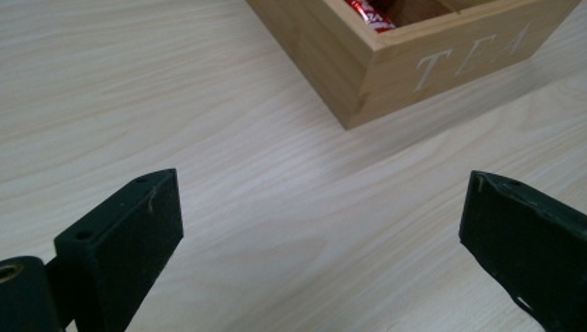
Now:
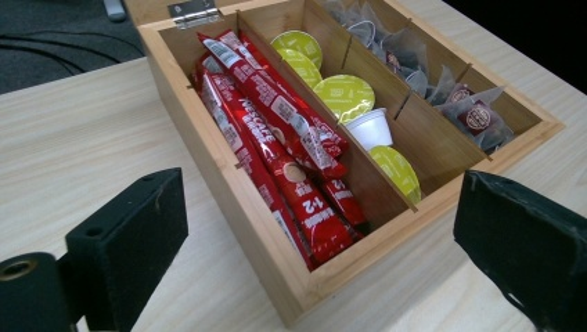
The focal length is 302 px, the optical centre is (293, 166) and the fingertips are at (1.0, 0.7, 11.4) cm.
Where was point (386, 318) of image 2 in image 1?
[426, 134]
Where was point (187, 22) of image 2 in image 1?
out of view
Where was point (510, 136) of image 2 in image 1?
out of view
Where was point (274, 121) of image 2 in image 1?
out of view
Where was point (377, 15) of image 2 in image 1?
out of view
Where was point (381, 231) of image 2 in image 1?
[430, 21]
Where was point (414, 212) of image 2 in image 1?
[458, 14]
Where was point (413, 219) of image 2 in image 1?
[456, 17]
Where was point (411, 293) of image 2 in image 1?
[448, 121]
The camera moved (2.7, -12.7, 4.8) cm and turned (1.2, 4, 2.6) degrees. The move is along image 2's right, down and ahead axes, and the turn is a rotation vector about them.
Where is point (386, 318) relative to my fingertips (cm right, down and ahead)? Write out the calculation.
Match in image 1: (426, 134)
Lens distortion: small
Corrected for the turn = (426, 134) rotated by (-1.2, -4, -2.6) degrees = (400, 136)
Disparity in y = 136 − 318 = -182 px
Pixels from centre = 136 − 166 = -30 px
Depth = (focal length × move down − pixels from centre × move ahead) ÷ disparity = (302 × (-12.7) − (-30) × 4.8) ÷ (-182) = (-3835.4 − (-144)) ÷ (-182) = -3691.4 ÷ (-182) = 20.3 cm
Right of the camera ≈ 6.3 cm
Down from the camera ≈ 10.4 cm
From the fingertips = (right, down, depth) − fingertips = (6.3, 10.4, 20.3) − (1.0, 0.7, 11.4) = (5.3, 9.7, 8.9) cm
Between the fingers? no
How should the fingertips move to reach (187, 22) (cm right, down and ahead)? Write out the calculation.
Match in image 1: out of view, so can't triangulate
Depth ≈ 23.8 cm
Right of the camera ≈ -8.5 cm
Down from the camera ≈ -11.4 cm
From the fingertips = (right, down, depth) − fingertips = (-8.5, -11.4, 23.8) − (1.0, 0.7, 11.4) = (-9.5, -12.1, 12.4) cm
Between the fingers? no
